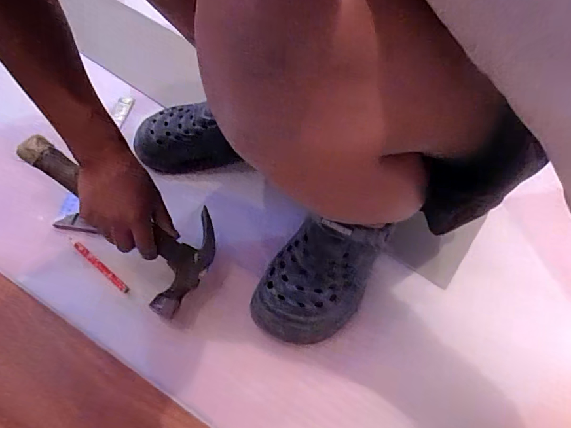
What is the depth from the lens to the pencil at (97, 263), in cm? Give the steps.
Edges: (71, 241), (128, 291)
Real size parallel to the image plane ≈ 10.3 cm
Apparent size = √((128 − 71)² + (291 − 241)²) = 76 px
Focal length ≈ 410 px
Depth = focal length × real size / apparent size = 410 × 10.3 / 76 = 55.6 cm
